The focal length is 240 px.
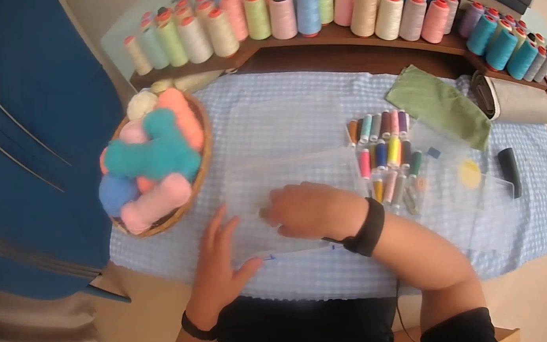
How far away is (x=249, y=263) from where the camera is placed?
35.4cm

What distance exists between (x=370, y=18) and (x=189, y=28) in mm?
371

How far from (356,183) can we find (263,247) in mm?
200

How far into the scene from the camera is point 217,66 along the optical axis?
49.3 centimetres

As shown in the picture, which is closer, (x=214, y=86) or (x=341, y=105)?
(x=341, y=105)

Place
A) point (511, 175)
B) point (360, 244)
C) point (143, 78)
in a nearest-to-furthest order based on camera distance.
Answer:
point (360, 244) → point (511, 175) → point (143, 78)

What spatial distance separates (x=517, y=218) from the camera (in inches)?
11.99

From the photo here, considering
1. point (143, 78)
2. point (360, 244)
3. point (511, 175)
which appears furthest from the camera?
point (143, 78)

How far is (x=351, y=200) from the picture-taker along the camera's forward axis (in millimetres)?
278

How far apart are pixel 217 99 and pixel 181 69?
120 mm

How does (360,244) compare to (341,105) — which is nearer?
(360,244)

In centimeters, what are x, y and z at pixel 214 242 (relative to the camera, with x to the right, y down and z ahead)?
(-9.4, 11.1, 36.2)

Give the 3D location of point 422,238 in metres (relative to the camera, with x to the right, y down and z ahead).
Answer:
(0.185, 0.089, 0.258)

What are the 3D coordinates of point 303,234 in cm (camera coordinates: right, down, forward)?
(3.6, 8.1, 30.1)

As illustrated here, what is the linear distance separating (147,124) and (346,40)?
444 millimetres

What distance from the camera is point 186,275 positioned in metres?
0.407

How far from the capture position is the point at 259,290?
0.389 metres

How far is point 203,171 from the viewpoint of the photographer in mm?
403

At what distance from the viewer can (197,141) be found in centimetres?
42.5

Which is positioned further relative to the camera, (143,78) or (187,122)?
(143,78)

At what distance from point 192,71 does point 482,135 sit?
649 mm

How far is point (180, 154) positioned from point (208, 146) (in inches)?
2.37

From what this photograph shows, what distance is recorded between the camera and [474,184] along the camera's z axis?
0.361 metres
